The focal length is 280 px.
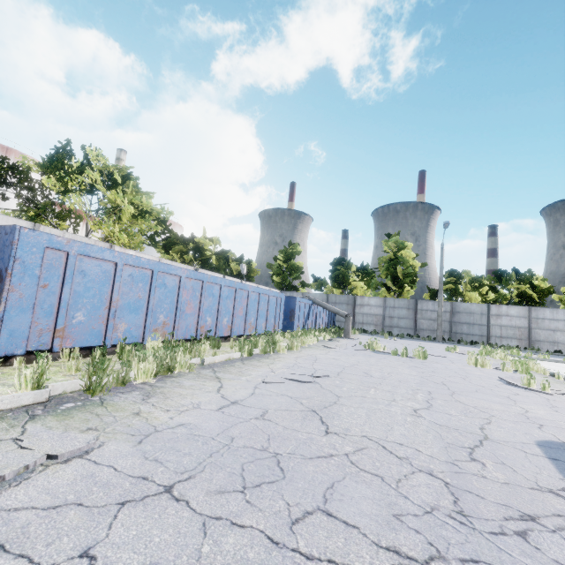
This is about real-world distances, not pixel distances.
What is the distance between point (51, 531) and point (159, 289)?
20.4 feet

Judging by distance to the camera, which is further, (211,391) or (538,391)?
(538,391)

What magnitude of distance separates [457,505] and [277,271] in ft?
103

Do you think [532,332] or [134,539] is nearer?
[134,539]

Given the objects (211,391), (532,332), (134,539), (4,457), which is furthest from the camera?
(532,332)

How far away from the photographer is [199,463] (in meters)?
2.37

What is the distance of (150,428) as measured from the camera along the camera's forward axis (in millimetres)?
2930

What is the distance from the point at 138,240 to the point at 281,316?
10690 mm

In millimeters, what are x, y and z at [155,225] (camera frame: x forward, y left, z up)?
(19625, 8801, 3956)

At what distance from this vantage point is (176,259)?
839 inches

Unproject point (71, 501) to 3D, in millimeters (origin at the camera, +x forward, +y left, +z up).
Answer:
(1802, 1349, -1399)

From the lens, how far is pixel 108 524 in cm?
165

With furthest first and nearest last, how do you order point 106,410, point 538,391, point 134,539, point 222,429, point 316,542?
point 538,391 > point 106,410 > point 222,429 > point 316,542 > point 134,539

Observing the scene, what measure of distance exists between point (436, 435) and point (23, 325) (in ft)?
21.1

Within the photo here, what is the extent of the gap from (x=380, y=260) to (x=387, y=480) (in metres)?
29.8

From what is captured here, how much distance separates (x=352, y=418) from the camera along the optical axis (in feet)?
12.5

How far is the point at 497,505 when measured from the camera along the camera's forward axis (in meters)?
2.19

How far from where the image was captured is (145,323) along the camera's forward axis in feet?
22.9

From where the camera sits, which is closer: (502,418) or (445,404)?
(502,418)

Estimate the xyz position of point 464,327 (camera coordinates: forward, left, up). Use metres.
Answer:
(25.55, -16.49, -4.03)

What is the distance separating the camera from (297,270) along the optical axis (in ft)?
112

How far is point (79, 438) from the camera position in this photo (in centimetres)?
251

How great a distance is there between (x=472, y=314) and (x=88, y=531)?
30.1 metres
